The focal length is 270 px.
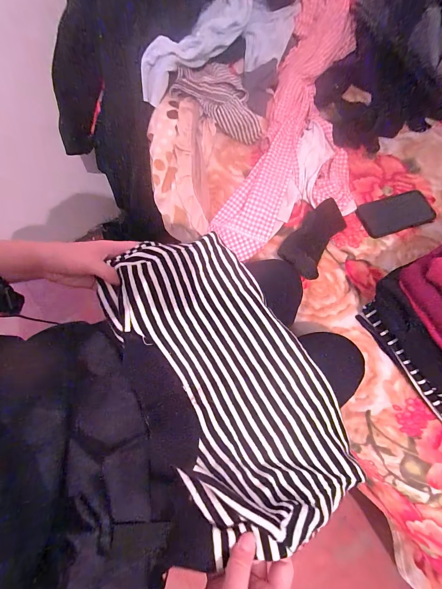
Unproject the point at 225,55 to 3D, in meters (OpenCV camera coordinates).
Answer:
(0.009, -0.539, 0.674)

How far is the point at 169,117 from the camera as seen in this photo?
0.62m

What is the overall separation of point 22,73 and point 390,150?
94.8 centimetres

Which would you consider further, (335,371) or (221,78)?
(221,78)

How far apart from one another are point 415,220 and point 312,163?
247 mm

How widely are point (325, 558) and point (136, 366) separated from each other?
38.10 inches

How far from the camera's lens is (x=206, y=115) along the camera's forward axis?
0.62 m

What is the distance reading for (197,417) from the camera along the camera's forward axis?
0.32 meters

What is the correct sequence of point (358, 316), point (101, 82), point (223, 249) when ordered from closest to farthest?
point (223, 249) < point (358, 316) < point (101, 82)

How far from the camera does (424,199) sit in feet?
2.02

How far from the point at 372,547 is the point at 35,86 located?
64.90 inches

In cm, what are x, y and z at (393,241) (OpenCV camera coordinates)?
(35.0, -10.1, 56.1)

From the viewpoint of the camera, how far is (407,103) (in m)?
0.68

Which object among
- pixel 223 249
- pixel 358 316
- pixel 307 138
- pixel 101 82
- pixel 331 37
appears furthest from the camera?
pixel 331 37

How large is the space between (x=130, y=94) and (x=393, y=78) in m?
0.62

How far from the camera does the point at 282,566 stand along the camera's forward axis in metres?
0.23

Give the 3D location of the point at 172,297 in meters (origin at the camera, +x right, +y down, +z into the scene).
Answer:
(-0.068, 0.009, 0.375)

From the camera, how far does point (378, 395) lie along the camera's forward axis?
18.08 inches

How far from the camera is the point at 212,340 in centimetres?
37.4

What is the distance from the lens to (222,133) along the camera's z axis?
25.04 inches

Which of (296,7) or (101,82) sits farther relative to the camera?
(296,7)

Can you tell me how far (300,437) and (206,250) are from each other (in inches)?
11.31

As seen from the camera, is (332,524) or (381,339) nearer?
(381,339)
